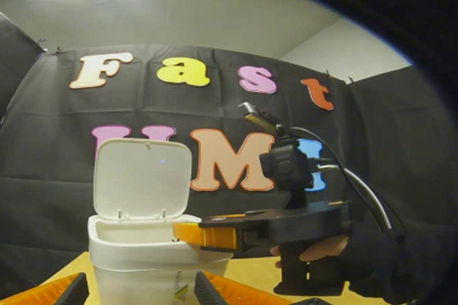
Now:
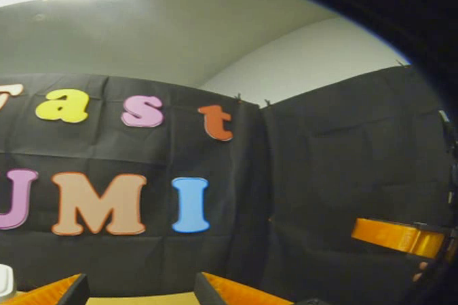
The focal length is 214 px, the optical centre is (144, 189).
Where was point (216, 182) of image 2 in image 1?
[328, 146]
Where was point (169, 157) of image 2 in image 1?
[289, 121]
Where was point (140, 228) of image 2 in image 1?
[270, 184]
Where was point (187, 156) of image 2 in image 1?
[302, 121]
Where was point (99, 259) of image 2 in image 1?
[234, 215]
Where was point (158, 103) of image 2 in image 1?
[268, 73]
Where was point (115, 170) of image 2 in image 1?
[246, 129]
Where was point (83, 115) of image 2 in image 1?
[206, 80]
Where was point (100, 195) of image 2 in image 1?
[236, 151]
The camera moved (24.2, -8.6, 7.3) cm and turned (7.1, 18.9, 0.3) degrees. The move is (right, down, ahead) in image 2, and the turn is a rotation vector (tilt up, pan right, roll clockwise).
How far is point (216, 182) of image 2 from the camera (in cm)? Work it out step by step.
In image 1: (328, 146)
Lens distortion: too large to triangulate
Depth ~ 85.6 cm
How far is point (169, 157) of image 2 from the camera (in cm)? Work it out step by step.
In image 1: (289, 121)
Lens distortion: too large to triangulate
Depth ~ 85.6 cm
